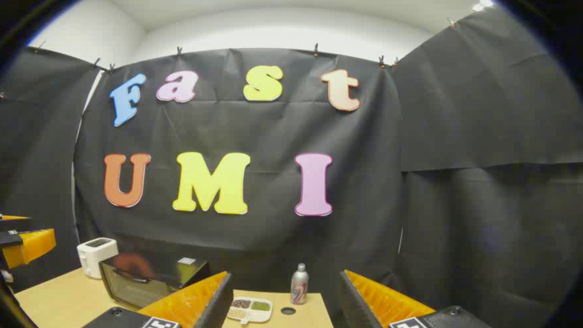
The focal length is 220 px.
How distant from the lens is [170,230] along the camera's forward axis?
85.1 cm

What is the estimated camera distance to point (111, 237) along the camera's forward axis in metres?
0.817

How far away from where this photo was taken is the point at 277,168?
93.2 cm

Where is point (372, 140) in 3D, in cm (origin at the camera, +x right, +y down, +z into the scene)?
(38.9, -13.6, 96.5)

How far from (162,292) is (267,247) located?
0.532m

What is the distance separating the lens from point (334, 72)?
1.028 m

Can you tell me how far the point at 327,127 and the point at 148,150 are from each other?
2.963 ft

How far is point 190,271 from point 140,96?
111.0cm

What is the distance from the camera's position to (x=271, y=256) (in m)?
0.858

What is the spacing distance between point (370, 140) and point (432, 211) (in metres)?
0.474

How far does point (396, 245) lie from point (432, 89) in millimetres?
837

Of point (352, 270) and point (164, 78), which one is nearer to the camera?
point (352, 270)

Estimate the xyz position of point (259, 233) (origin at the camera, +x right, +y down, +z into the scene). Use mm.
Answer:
(-141, 343, 871)

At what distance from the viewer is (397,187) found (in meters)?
0.914

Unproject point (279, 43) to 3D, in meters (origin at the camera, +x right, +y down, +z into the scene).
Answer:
(-0.058, -0.831, 1.068)

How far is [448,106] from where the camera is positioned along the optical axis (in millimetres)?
609

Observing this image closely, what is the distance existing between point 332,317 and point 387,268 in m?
0.418

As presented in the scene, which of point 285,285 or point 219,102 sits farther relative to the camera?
point 219,102

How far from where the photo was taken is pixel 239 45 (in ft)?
3.478

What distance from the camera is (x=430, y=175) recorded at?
2.375ft

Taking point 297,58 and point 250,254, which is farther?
point 297,58
